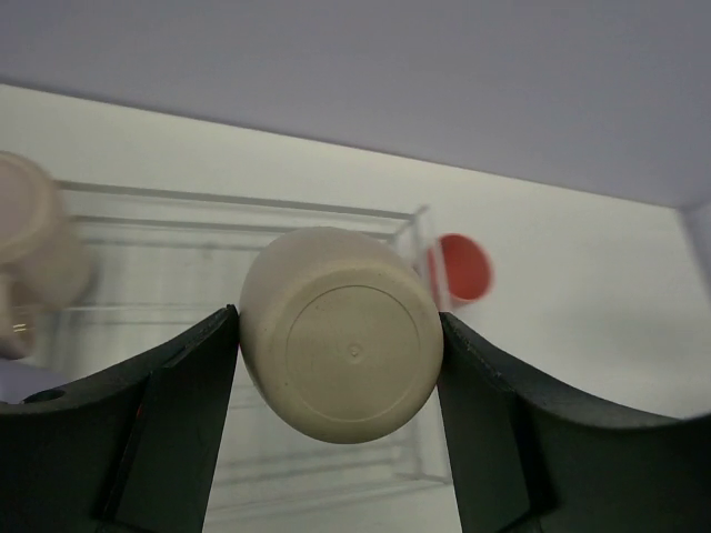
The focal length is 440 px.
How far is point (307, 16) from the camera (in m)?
0.413
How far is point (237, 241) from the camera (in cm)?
49.3
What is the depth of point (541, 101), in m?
0.538
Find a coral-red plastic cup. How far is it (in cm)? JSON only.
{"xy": [468, 265], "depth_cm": 49.2}
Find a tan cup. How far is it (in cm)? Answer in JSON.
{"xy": [341, 332], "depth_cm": 11.6}
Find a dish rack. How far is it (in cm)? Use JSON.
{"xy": [173, 252], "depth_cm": 46.3}
